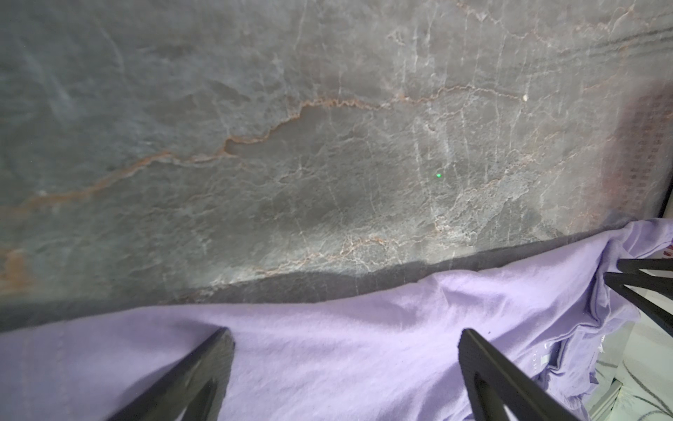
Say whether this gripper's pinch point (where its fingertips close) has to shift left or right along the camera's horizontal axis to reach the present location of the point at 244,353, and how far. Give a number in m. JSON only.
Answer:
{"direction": "left", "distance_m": 0.040}

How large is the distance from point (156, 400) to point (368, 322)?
8.6 centimetres

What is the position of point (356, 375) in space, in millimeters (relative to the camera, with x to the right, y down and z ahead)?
(8, 87, 130)

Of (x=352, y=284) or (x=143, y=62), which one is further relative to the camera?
(x=352, y=284)

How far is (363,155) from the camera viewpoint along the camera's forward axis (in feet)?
0.335

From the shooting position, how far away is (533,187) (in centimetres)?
17.2

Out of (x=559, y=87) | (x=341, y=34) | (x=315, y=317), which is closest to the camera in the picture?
(x=341, y=34)

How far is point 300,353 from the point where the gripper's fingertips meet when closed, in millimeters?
27

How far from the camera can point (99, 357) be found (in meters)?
0.073

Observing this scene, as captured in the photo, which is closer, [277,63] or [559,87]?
[277,63]

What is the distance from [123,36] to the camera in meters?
0.062

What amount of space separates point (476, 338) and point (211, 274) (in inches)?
3.82

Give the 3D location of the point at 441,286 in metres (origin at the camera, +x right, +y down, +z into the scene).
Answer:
(0.061, 0.045, 0.144)

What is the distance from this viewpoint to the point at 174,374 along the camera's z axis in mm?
74

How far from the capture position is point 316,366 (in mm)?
116

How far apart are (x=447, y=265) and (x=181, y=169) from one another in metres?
0.144

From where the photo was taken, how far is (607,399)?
53.1cm

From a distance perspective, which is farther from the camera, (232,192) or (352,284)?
(352,284)

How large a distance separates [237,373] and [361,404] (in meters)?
0.082

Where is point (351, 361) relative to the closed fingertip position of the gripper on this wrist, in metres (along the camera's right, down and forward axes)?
(0.005, 0.026, 0.030)

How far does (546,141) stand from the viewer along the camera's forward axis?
166mm

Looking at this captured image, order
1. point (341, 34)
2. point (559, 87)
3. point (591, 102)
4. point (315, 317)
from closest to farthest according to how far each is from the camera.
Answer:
1. point (341, 34)
2. point (315, 317)
3. point (559, 87)
4. point (591, 102)

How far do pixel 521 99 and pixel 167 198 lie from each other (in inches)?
7.35

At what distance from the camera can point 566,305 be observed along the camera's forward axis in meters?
0.251

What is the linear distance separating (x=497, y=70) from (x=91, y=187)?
0.585 ft

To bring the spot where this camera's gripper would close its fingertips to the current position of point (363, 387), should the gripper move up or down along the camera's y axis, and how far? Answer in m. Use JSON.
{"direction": "down", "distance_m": 0.047}

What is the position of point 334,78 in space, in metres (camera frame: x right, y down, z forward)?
(-0.002, -0.046, 0.089)
